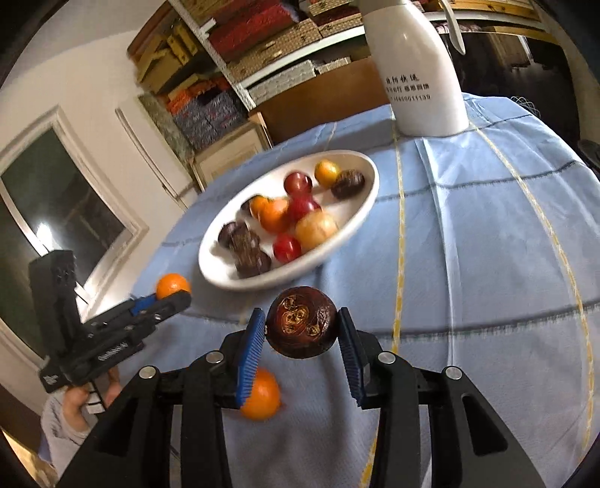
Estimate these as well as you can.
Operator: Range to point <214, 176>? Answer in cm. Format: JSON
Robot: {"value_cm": 140}
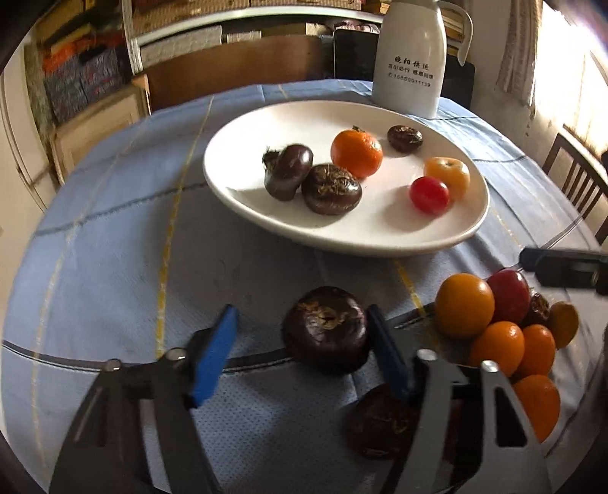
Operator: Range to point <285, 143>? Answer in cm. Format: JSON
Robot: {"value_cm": 23}
